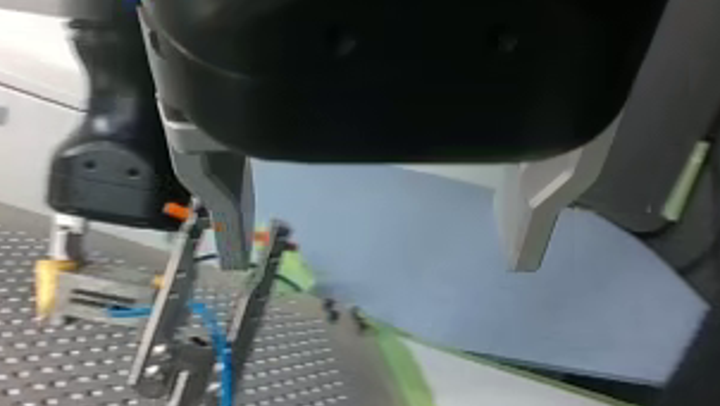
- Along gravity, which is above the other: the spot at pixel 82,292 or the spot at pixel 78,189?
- The spot at pixel 78,189
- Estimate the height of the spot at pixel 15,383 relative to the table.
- 0.0 cm
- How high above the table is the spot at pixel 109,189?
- 13.1 cm
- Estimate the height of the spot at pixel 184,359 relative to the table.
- 11.5 cm
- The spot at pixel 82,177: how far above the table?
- 13.2 cm
